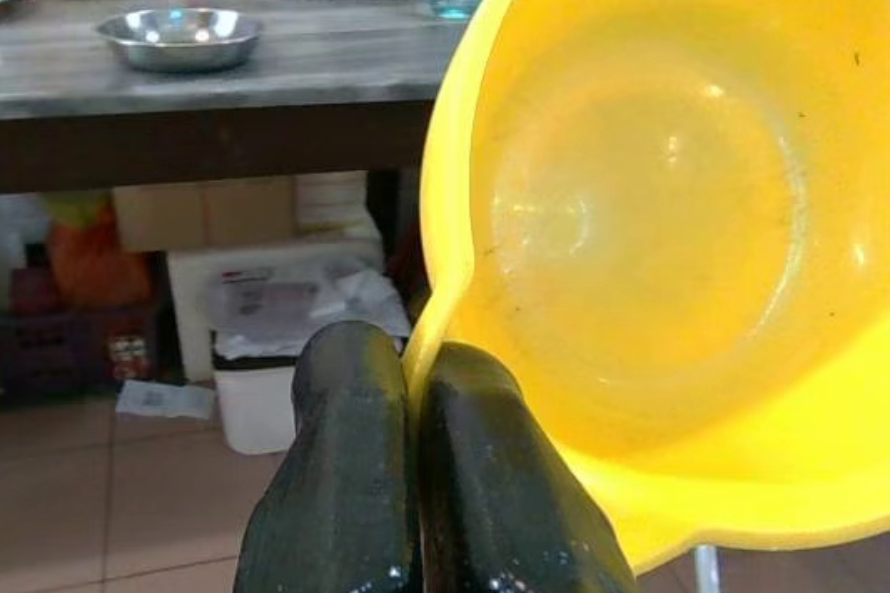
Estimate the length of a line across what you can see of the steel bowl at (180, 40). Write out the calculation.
True size ≈ 13.1 cm
Edges: (107, 40), (256, 40)
Apparent size = 256 - 107 = 149 px
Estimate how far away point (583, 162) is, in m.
0.145
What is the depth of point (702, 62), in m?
0.145
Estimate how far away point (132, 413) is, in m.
1.281
